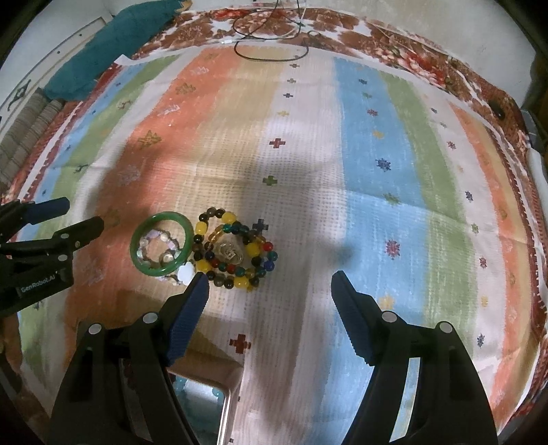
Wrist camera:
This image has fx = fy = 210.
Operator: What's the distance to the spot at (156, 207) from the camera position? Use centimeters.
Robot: 21.5 centimeters.
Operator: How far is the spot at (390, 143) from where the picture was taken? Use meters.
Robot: 0.260 meters.
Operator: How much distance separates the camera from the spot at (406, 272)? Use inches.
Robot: 7.5 inches.
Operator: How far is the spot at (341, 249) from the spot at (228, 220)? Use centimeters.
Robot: 11.7 centimeters.
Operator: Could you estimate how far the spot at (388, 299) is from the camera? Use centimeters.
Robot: 18.1 centimeters.
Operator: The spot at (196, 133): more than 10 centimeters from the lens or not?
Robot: Yes.
